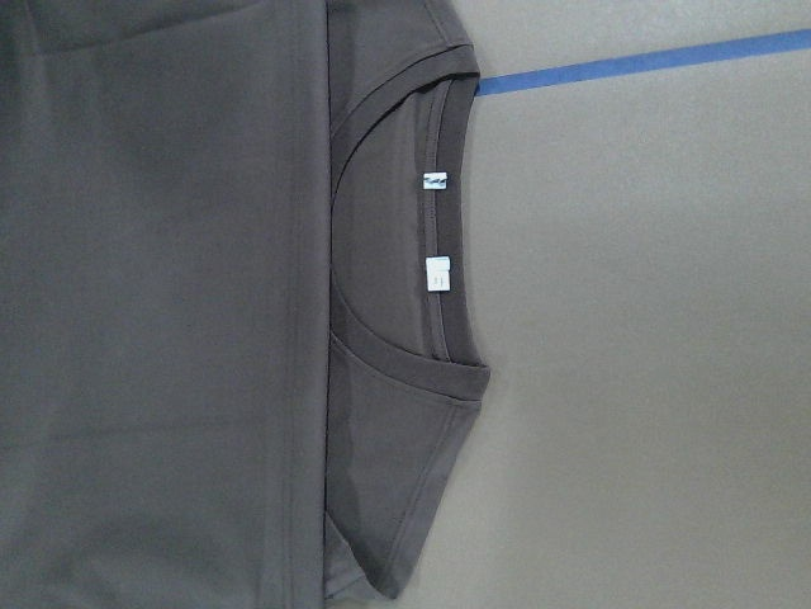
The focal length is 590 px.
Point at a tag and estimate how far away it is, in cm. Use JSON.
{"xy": [437, 265], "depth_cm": 32.5}
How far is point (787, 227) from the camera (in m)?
0.28
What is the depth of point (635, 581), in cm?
28.1
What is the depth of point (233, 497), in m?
0.34
